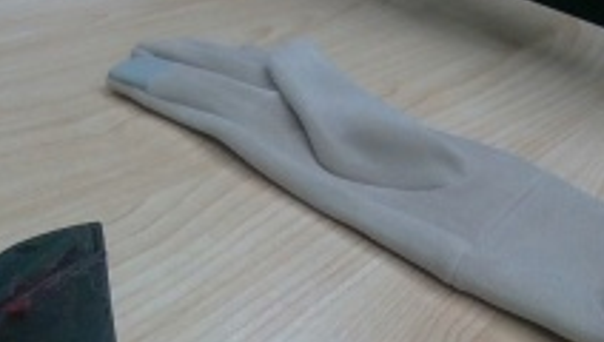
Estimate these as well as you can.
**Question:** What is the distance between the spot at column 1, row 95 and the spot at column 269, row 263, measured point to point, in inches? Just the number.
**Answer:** 6.1

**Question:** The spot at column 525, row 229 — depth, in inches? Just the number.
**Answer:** 8.7

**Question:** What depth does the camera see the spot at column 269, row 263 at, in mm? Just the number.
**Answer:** 206

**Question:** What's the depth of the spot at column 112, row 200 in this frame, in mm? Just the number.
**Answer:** 227

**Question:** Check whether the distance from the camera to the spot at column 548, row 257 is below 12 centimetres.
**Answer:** no

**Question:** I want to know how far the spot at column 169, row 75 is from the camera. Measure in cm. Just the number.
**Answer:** 28.2

